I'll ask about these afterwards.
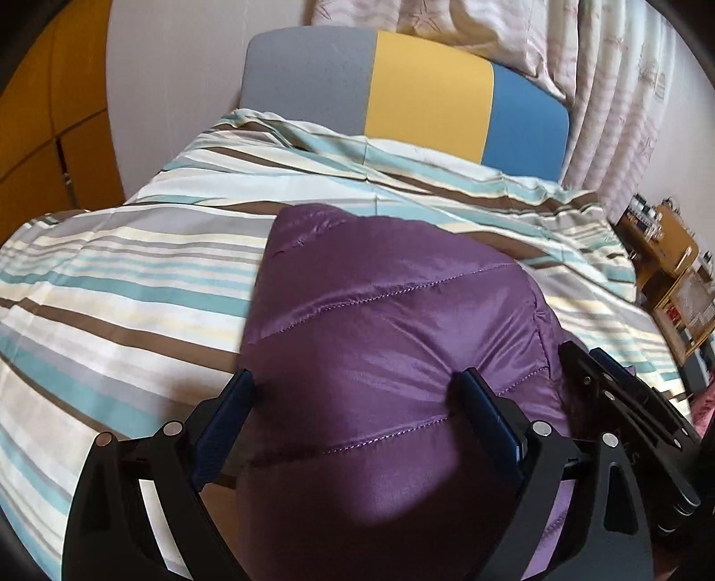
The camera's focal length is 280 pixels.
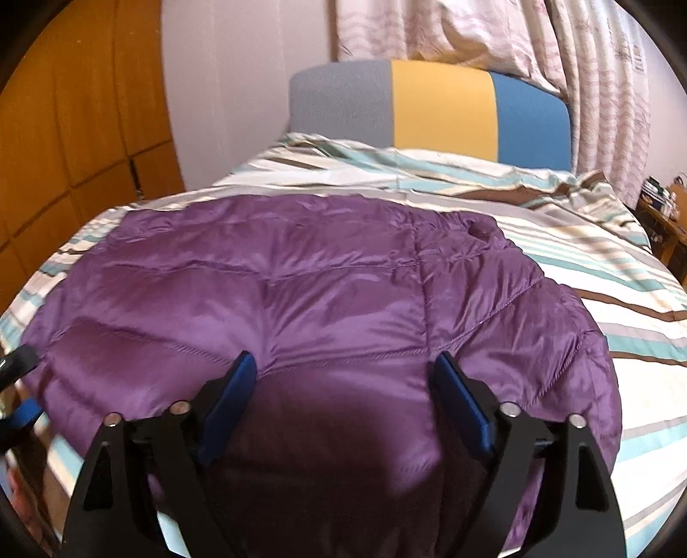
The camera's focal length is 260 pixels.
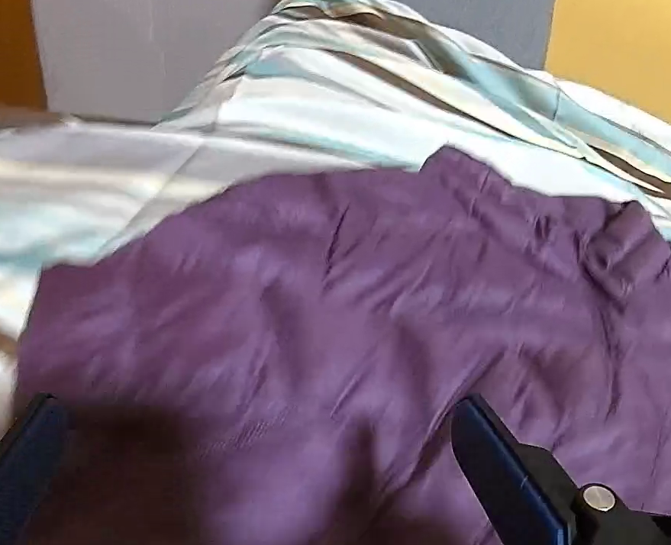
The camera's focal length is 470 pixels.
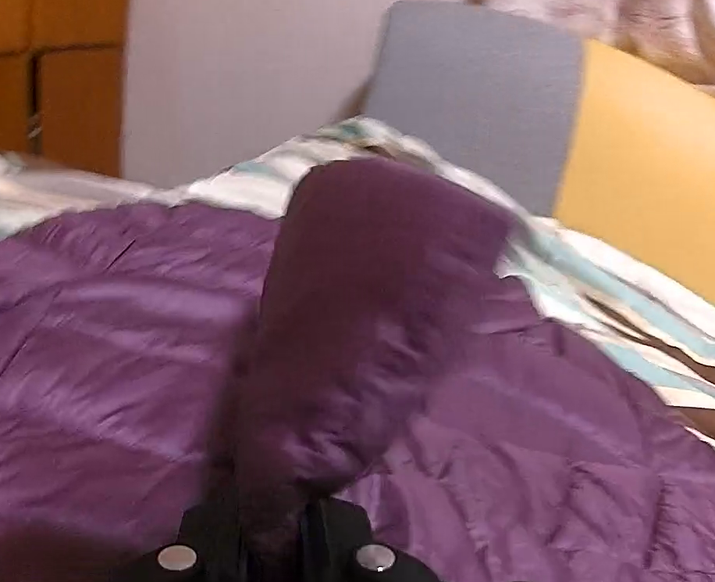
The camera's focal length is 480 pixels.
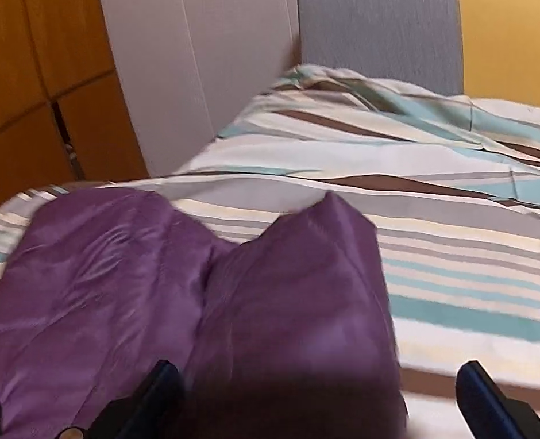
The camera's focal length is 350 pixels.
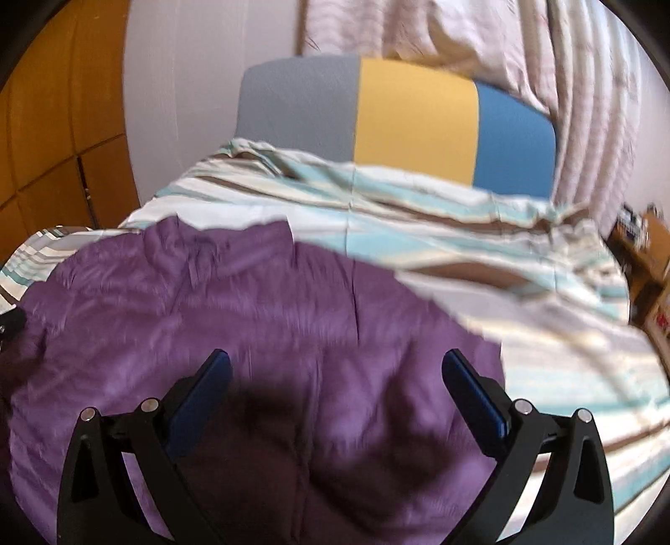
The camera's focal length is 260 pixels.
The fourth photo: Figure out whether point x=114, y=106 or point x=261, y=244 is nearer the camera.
point x=261, y=244
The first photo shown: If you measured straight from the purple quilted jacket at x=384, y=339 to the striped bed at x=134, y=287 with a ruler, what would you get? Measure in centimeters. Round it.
about 25 cm
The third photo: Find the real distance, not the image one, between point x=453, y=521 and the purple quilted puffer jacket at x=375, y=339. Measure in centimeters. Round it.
about 7 cm
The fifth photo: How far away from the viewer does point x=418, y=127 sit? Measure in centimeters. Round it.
about 52 cm
